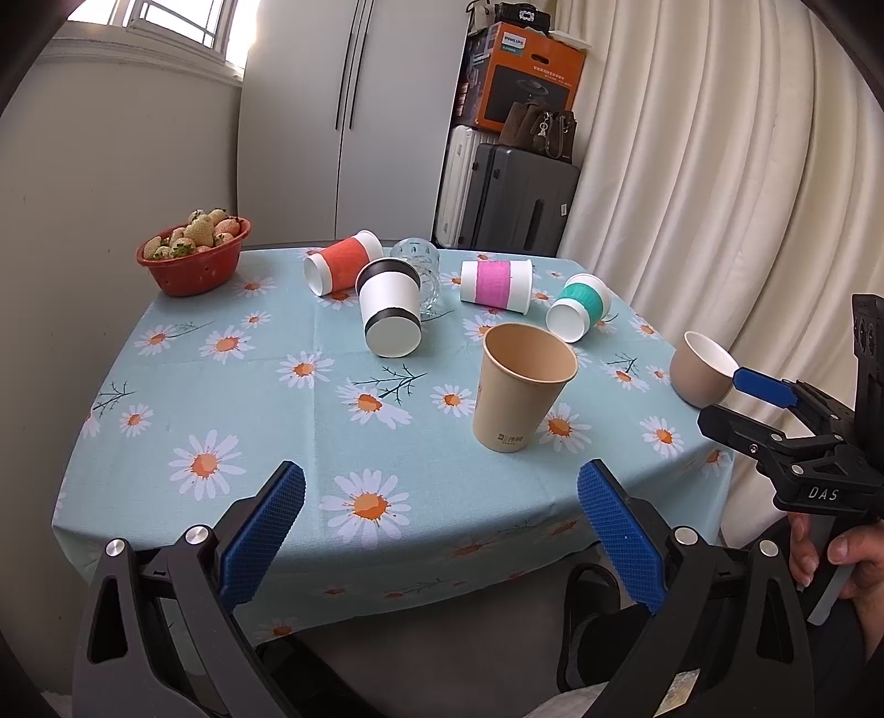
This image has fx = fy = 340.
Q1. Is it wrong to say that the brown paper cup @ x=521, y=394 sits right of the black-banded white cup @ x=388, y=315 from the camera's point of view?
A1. no

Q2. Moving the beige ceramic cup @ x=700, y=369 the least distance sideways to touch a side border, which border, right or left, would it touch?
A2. right

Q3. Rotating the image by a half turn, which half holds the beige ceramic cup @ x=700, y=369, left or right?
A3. left

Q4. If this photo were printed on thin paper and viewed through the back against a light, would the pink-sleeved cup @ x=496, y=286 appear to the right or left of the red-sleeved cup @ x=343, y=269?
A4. left

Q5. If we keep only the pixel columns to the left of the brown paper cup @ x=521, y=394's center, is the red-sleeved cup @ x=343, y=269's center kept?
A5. yes

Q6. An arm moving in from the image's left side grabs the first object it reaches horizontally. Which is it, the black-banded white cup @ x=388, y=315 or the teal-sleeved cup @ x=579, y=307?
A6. the black-banded white cup

